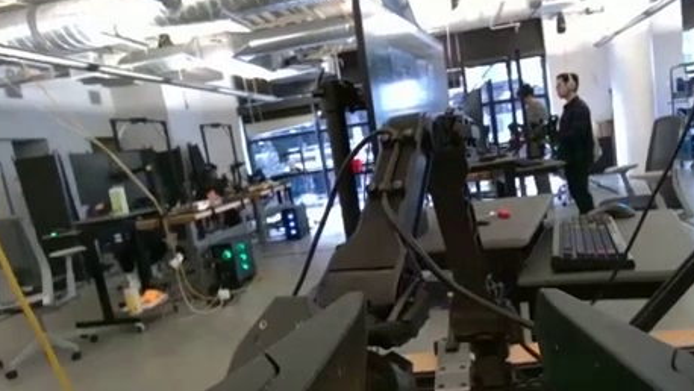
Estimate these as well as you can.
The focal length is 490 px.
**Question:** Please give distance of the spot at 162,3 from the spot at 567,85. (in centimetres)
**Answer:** 371.2 centimetres.

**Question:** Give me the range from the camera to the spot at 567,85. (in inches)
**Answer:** 177.1 inches.

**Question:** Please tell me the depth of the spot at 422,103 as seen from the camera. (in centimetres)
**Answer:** 135.6 centimetres.

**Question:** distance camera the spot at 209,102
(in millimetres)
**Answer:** 6020 millimetres.

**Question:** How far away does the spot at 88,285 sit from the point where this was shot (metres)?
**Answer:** 4.398 metres.

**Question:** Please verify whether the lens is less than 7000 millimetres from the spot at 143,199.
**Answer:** Yes.

